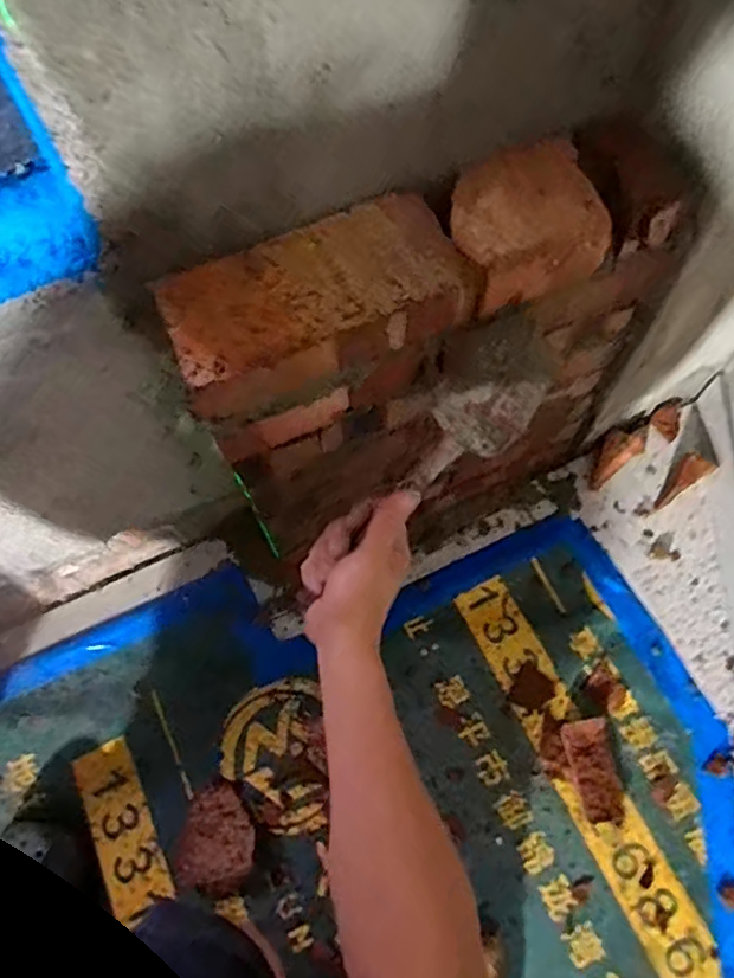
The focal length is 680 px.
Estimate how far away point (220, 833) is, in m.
0.714
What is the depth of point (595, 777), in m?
0.749
